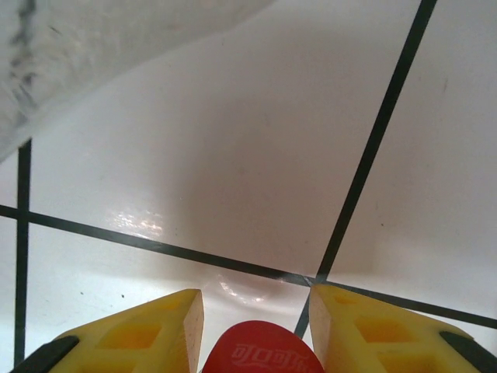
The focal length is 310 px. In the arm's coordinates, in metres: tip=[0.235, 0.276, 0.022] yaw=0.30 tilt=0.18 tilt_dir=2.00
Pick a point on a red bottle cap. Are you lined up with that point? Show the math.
Red bottle cap: at (264, 353)
Where the gripper would land: (255, 303)
Offset right in the picture ≈ 0.003 m
Offset up in the picture ≈ 0.000 m
Picture right, in the arm's axes = (cos(yaw), sin(yaw)) = (cos(0.30), sin(0.30)) = (0.955, 0.296)
Picture up, in the arm's axes = (-sin(yaw), cos(yaw)) = (-0.296, 0.955)
Move = offset right × picture right + offset up × picture up = 0.003 × (0.955, 0.296) + 0.000 × (-0.296, 0.955) = (0.003, 0.001) m
Target = tip + move = (0.235, 0.276) + (0.003, 0.001) = (0.238, 0.277) m
Length of the move = √(0.003² + 0.001²) = 0.003 m
Lined up (within 0.02 m)? 0.003 < 0.02, so yes
